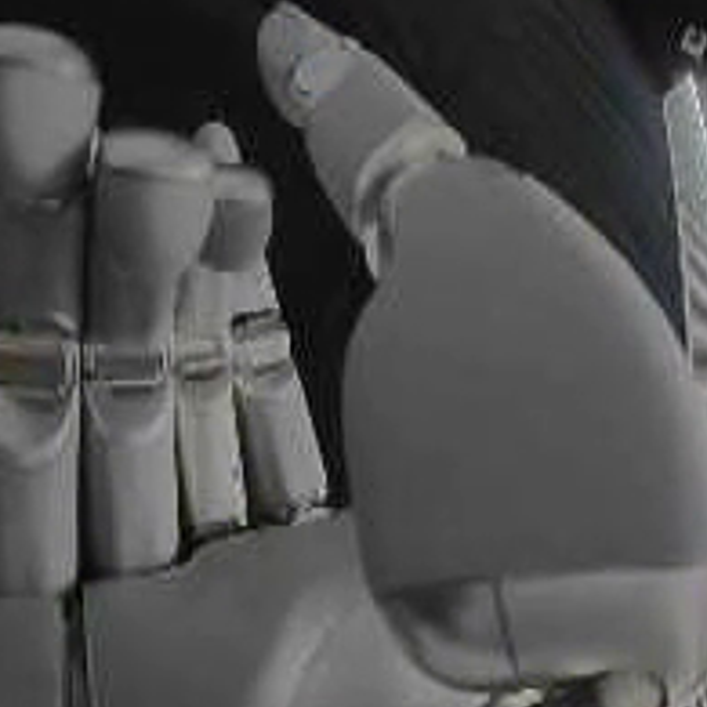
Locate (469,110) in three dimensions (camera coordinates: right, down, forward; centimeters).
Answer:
(29.7, -47.8, 114.1)

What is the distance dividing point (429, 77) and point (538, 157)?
0.436 meters

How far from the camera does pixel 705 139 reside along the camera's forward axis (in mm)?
2078

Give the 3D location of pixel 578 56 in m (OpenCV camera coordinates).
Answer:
(0.898, -0.892, 1.645)

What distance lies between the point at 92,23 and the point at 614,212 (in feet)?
5.516

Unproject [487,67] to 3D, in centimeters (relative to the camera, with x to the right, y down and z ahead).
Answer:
(38.1, -62.2, 122.5)

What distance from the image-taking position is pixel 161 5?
683 mm

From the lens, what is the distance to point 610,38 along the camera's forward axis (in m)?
1.962

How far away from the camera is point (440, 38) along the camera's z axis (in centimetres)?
111.5

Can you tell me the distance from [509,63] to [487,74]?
147 mm

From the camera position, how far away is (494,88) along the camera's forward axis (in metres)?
1.226

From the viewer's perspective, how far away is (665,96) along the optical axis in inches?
96.10

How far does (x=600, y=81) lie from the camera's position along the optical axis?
1.747 metres

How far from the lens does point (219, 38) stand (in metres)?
0.746

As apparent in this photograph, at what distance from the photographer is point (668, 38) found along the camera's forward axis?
2253 mm
